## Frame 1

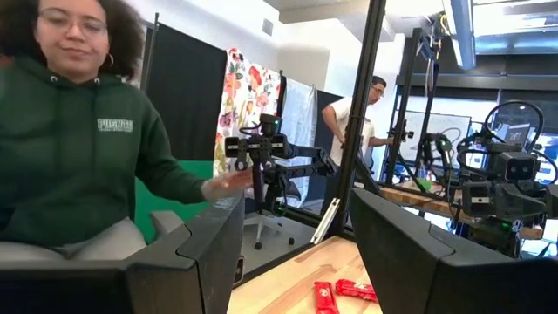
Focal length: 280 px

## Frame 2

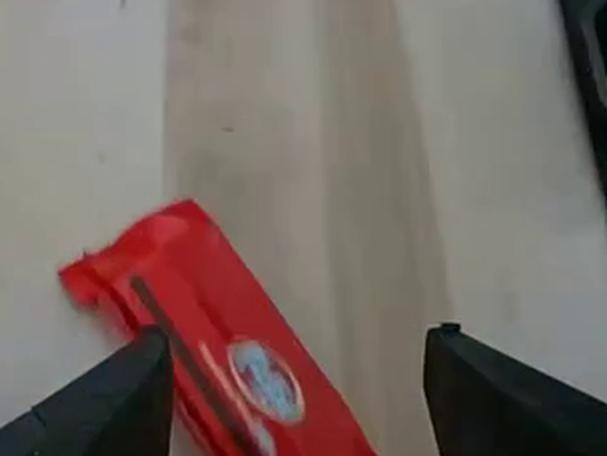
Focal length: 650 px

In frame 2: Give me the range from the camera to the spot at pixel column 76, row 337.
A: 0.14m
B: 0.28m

A: 0.14m

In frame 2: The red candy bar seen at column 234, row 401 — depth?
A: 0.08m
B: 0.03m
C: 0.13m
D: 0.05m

C: 0.13m

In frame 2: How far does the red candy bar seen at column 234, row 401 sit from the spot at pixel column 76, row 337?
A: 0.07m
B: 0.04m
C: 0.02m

B: 0.04m

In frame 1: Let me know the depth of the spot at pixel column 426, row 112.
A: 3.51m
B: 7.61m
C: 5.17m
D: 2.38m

D: 2.38m

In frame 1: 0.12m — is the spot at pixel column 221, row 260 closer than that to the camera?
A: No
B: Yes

B: Yes

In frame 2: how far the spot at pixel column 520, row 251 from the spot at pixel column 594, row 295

0.03m

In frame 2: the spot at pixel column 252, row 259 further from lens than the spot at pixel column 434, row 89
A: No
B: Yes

A: No

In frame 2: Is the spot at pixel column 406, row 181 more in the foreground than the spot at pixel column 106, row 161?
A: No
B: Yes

A: No

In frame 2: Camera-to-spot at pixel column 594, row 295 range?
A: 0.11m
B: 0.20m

B: 0.20m

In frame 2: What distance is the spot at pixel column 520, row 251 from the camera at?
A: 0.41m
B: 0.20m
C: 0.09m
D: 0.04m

B: 0.20m

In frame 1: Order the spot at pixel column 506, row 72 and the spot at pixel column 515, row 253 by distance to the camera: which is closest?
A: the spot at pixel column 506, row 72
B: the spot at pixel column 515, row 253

B: the spot at pixel column 515, row 253

